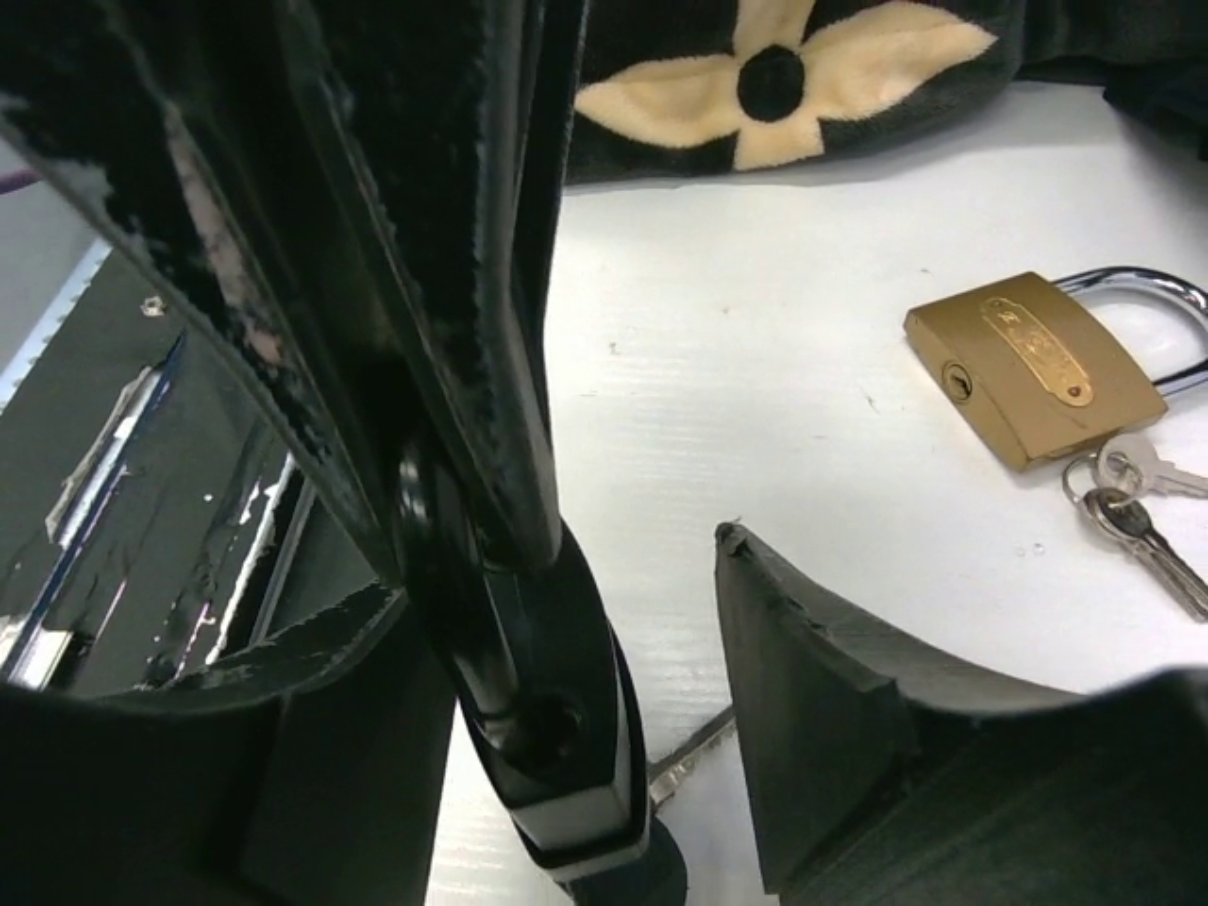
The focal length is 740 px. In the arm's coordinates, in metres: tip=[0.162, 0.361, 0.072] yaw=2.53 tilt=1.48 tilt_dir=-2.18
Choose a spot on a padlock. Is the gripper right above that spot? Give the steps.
Padlock: pixel (1033, 372)
Where the gripper would land: (594, 538)
Error right in the picture ≈ 0.135 m
Error up in the picture ≈ 0.079 m
Picture right, in the arm's axes = (cos(yaw), sin(yaw)) = (cos(2.53), sin(2.53)) = (-0.819, 0.574)
Picture up, in the arm's axes = (-sin(yaw), cos(yaw)) = (-0.574, -0.819)
Move = error right × picture right + error up × picture up = 0.135 × (-0.819, 0.574) + 0.079 × (-0.574, -0.819) = (-0.156, 0.013) m
New position = tip + move = (0.162, 0.361) + (-0.156, 0.013) = (0.006, 0.374) m
Distance to move = √((-0.156)² + 0.013²) = 0.157 m
Lined up (within 0.02 m)? 0.157 ≥ 0.02, so no
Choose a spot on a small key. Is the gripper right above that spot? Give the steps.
Small key: pixel (1114, 510)
Where the gripper would land: (594, 538)
Error right in the picture ≈ 0.149 m
Error up in the picture ≈ 0.035 m
Picture right, in the arm's axes = (cos(yaw), sin(yaw)) = (cos(2.53), sin(2.53)) = (-0.819, 0.574)
Picture up, in the arm's axes = (-sin(yaw), cos(yaw)) = (-0.574, -0.819)
Move = error right × picture right + error up × picture up = 0.149 × (-0.819, 0.574) + 0.035 × (-0.574, -0.819) = (-0.142, 0.057) m
New position = tip + move = (0.162, 0.361) + (-0.142, 0.057) = (0.020, 0.418) m
Distance to move = √((-0.142)² + 0.057²) = 0.153 m
Lined up (within 0.02 m)? 0.153 ≥ 0.02, so no
